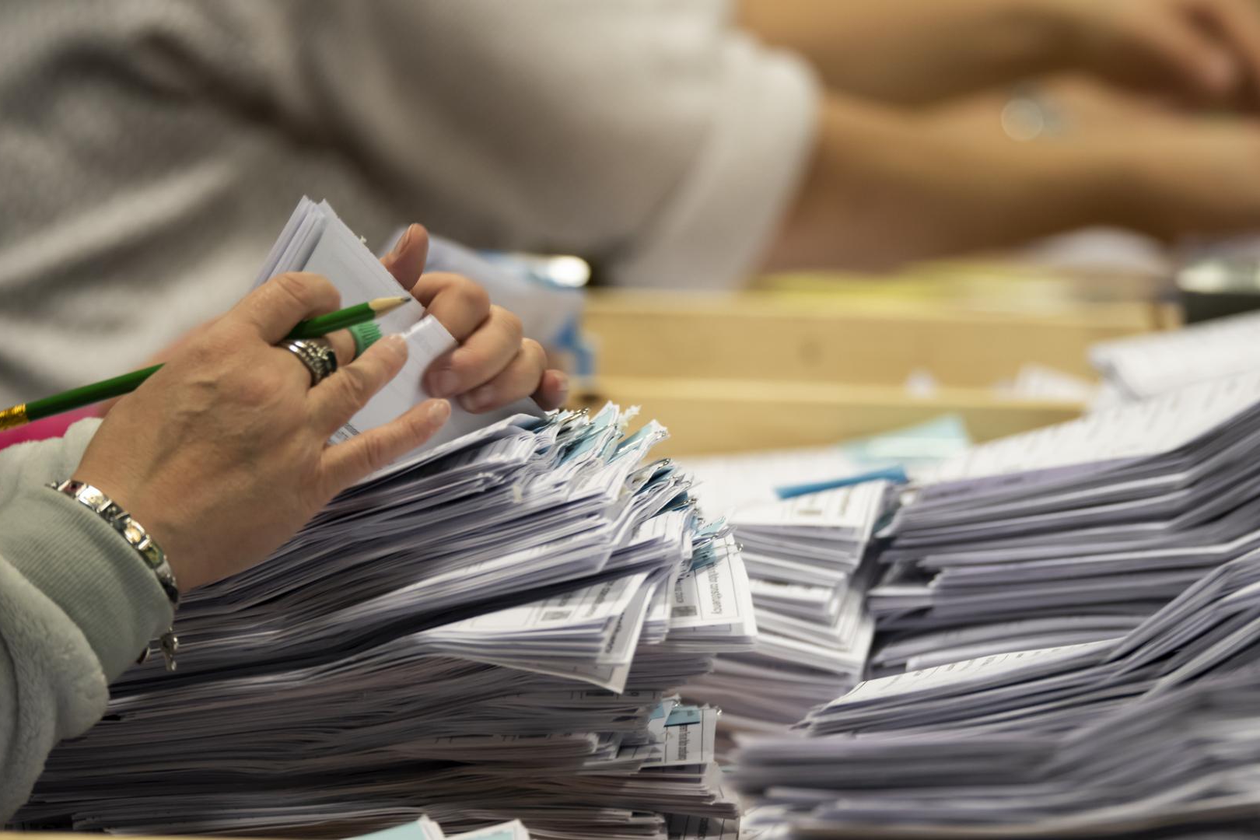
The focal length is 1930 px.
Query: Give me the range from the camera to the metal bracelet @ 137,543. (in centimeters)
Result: Maybe 64.2 centimeters.
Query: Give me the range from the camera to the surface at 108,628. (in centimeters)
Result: Maybe 64.6 centimeters.
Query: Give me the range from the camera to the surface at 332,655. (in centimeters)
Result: Maybe 70.3 centimeters.
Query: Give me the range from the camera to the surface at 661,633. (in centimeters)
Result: Maybe 66.5 centimeters.
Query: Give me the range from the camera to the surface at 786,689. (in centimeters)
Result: Maybe 76.5 centimeters.
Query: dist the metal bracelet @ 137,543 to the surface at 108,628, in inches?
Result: Close to 1.2 inches.
